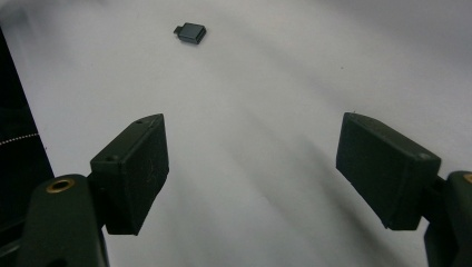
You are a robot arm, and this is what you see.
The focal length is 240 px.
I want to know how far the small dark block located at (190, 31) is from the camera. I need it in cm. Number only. 18.8
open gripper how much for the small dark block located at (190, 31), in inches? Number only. 0.6
